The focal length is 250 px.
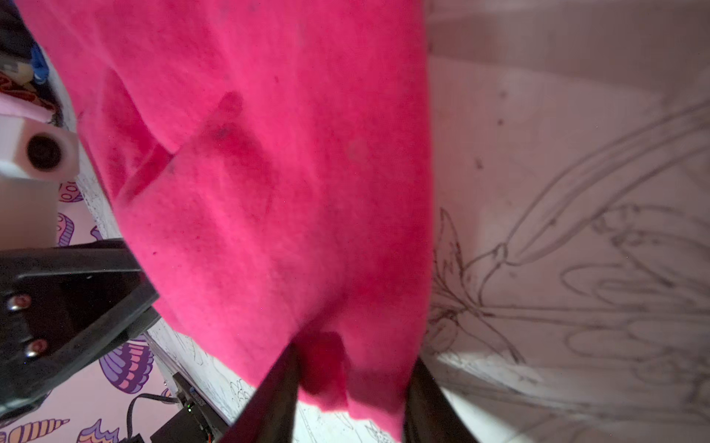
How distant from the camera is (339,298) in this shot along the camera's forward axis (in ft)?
0.259

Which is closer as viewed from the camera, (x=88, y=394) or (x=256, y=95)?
(x=256, y=95)

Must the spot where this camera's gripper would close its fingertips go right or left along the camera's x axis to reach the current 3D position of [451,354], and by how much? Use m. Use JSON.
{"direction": "right", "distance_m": 0.033}

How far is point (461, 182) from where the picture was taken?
6.3 centimetres

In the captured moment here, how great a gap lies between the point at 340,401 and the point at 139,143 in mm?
126

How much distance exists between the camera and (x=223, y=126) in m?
0.075

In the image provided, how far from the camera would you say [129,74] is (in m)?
0.084

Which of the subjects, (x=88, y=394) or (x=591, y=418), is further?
(x=88, y=394)

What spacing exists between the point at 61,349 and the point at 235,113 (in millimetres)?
139

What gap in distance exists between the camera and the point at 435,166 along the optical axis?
0.215 ft

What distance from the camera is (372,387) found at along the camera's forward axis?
0.271ft

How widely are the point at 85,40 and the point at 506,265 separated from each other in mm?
157

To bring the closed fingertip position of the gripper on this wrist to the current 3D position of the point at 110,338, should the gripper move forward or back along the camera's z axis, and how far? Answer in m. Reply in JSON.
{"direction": "forward", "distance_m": 0.032}

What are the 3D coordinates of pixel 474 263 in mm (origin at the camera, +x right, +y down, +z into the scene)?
(35, 12, 69)

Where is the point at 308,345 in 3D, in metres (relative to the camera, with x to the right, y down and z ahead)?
(-0.014, 0.042, 0.087)

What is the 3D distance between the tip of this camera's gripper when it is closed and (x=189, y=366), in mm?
411

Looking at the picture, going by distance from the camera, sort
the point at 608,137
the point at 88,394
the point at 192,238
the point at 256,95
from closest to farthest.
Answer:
the point at 608,137 < the point at 256,95 < the point at 192,238 < the point at 88,394

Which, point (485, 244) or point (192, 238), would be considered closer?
point (485, 244)

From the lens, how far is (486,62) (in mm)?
52

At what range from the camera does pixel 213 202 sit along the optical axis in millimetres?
80

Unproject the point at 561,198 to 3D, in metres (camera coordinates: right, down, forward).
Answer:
(0.045, -0.004, 0.053)

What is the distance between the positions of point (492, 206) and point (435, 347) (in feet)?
0.169

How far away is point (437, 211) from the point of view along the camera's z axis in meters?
0.070

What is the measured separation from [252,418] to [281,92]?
0.249ft

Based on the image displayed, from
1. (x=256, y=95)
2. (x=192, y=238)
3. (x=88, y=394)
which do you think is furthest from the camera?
(x=88, y=394)

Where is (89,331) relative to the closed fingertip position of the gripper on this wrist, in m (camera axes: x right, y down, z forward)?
(-0.130, 0.002, 0.029)

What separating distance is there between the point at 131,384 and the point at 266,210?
0.786 metres
